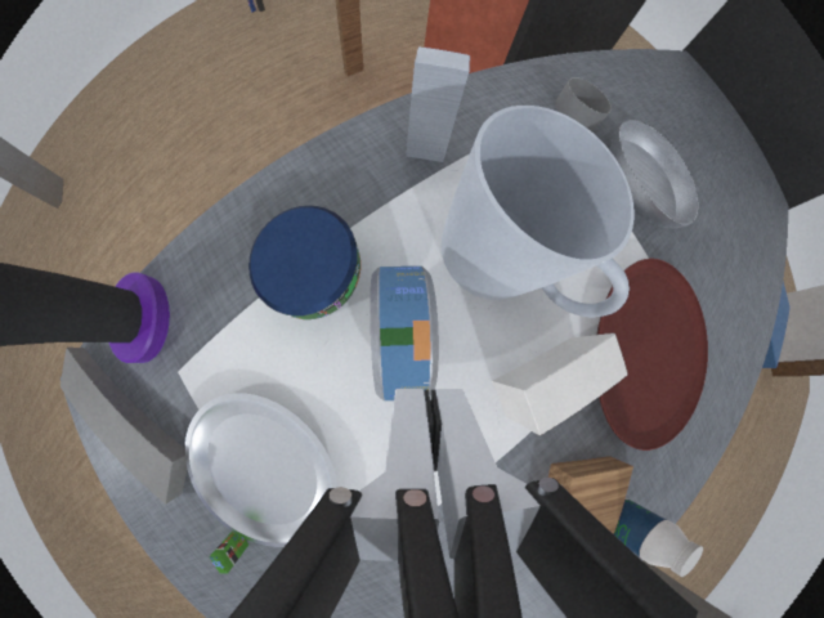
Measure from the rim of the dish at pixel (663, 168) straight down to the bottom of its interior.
about 1.4 inches

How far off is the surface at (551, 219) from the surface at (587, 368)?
about 4.7 inches

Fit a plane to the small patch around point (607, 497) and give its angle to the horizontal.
about 0 deg

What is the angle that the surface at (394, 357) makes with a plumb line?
about 71 deg

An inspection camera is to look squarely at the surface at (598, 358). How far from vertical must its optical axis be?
about 0 deg

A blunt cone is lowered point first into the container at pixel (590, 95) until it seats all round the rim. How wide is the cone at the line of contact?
about 2.4 inches

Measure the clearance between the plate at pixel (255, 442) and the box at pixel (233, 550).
about 0.2 inches

